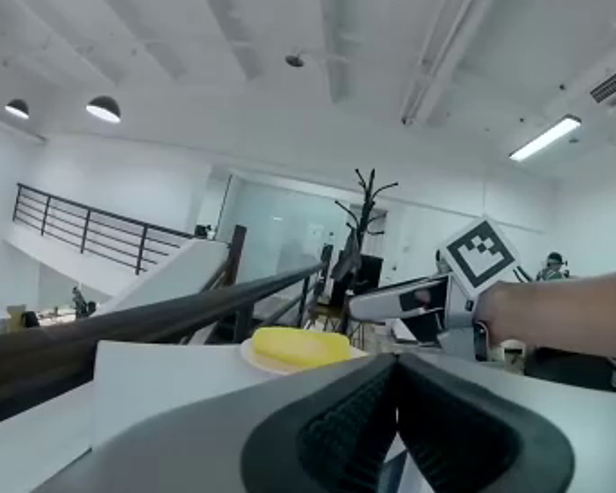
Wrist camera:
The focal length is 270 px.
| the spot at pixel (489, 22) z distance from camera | 1.61 m |
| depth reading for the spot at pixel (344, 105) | 4.05 m |
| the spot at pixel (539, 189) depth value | 3.38 m |
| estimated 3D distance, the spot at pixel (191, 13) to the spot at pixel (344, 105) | 2.58 m |
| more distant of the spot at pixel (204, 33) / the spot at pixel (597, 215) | the spot at pixel (204, 33) |
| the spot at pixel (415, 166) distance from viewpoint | 3.84 m |
